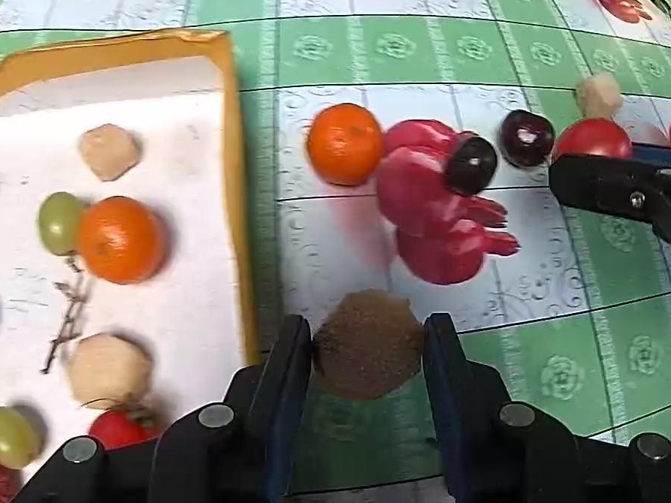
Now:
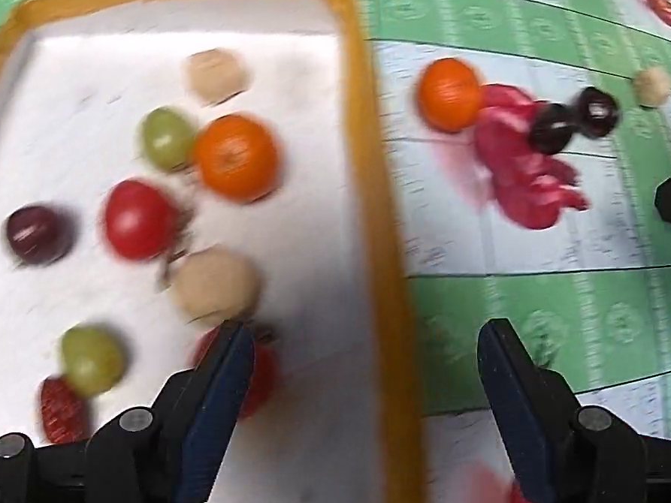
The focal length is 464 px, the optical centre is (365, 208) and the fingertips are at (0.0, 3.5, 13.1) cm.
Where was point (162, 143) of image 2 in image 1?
[55, 230]
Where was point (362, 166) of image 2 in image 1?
[235, 241]
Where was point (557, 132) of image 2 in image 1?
[474, 169]
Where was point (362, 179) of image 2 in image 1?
[236, 255]
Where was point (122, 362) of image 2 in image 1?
[37, 441]
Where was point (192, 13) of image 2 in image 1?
[88, 86]
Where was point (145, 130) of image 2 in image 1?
[40, 218]
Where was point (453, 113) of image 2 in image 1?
[343, 166]
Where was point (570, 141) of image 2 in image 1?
[495, 176]
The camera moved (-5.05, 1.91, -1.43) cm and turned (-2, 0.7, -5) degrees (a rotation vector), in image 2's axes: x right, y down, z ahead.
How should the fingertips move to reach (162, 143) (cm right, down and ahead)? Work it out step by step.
Same point in image 1: (55, 230)
Lens distortion: too large to triangulate
Estimated depth ≈ 17.6 cm
Right of the camera ≈ -8.3 cm
Down from the camera ≈ -2.7 cm
Offset = (right, down, depth) − fingertips = (-8.3, -2.7, 17.6) − (0.0, 3.5, 13.1) = (-8.3, -6.2, 4.5) cm
Would the fingertips close on that exact spot? no
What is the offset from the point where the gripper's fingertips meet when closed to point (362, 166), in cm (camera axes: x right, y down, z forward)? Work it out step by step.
Same point in image 1: (235, 241)
Lens distortion: small
Without the rotation = (235, 241) rotated by (2, -0.7, 5) degrees = (227, 213)
Shift in x = 227 − 362 = -135 px
Pixels from centre = 227 − 365 = -138 px
Depth = (focal length × move right − pixels from centre × move ahead) ÷ shift = (464 × (-5.05) − (-138) × (-1.43)) ÷ (-135) = (-2343.2 − 197.34) ÷ (-135) = -2540.54 ÷ (-135) = 18.8 cm
Right of the camera = (x − centre x) × depth ÷ focal length = (362 − 365) × 18.8 ÷ 464 = -0.1 cm
Down from the camera = (y − centre y) × depth ÷ focal length = (166 − 208) × 18.8 ÷ 464 = -1.7 cm
Offset = (right, down, depth) − fingertips = (-0.1, -1.7, 18.8) − (0.0, 3.5, 13.1) = (-0.1, -5.2, 5.7) cm
Would the fingertips close on that exact spot? no
